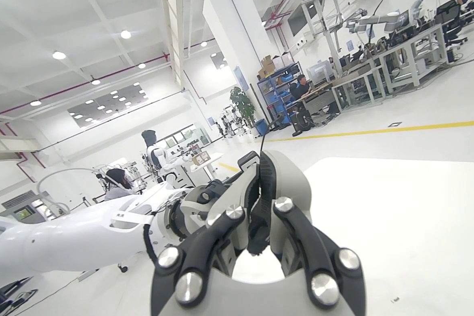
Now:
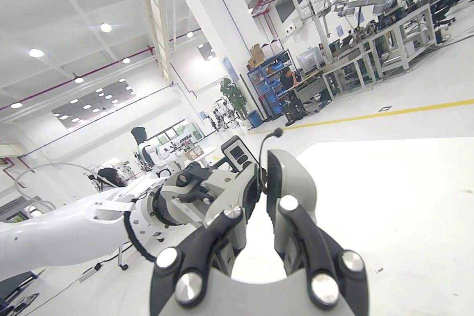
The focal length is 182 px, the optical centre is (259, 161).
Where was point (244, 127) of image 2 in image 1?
[251, 135]
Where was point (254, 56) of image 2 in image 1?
[264, 67]
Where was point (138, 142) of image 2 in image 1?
[148, 145]
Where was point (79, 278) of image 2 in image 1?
[78, 277]
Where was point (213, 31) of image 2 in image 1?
[226, 42]
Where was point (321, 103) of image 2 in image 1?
[329, 115]
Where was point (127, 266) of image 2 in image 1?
[126, 268]
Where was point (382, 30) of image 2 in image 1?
[393, 47]
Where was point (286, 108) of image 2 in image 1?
[294, 119]
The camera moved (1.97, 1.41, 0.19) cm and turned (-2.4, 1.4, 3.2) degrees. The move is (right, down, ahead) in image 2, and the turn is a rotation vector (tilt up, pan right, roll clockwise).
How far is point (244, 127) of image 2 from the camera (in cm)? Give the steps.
Same point in image 1: (251, 135)
Lens distortion: small
Without the rotation = (251, 135) rotated by (2.4, -1.4, -3.2) degrees = (245, 128)
Parallax in x = 245 − 244 = 1 px, too small to triangulate
Depth by eye ≈ 590.0 cm
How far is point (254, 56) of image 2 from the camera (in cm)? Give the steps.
Same point in image 1: (264, 67)
Lens distortion: small
Without the rotation = (264, 67) rotated by (2.4, -1.4, -3.2) degrees = (254, 57)
Parallax in y = 57 − 56 = 1 px, too small to triangulate
Depth by eye ≈ 416.9 cm
